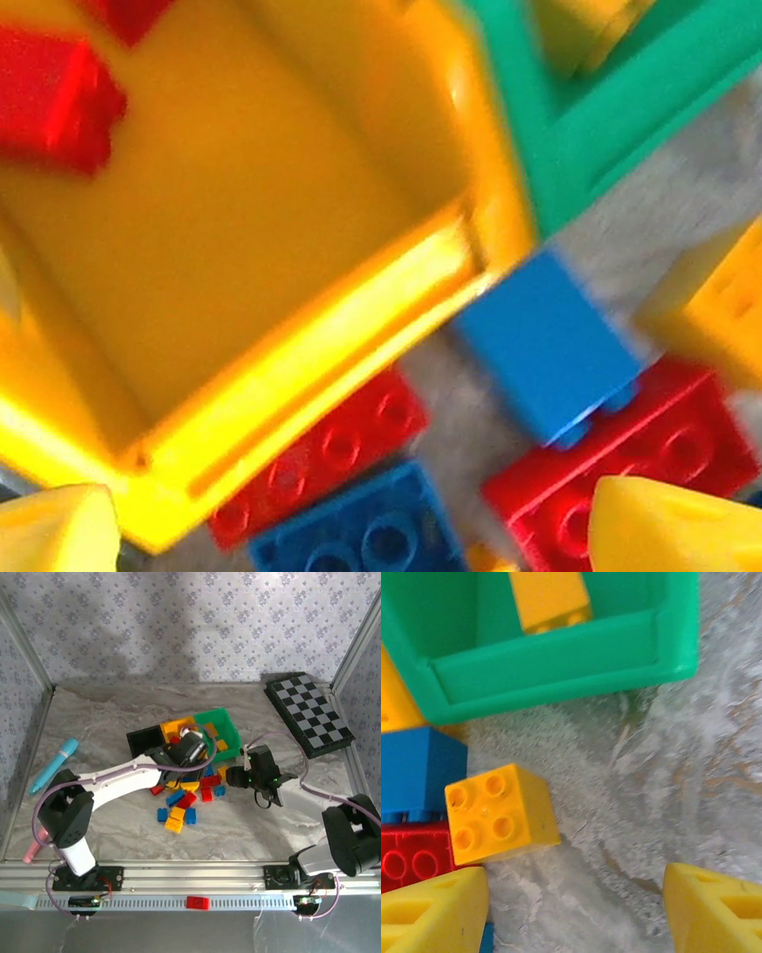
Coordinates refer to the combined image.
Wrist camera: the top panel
The green bin at (678, 90) is located 5.6 inches from the end effector's fingertips.
To line up with the yellow bin at (211, 244), the gripper must shift left.
In this camera frame, the fingers aim at the blue brick at (357, 556) once they move down.
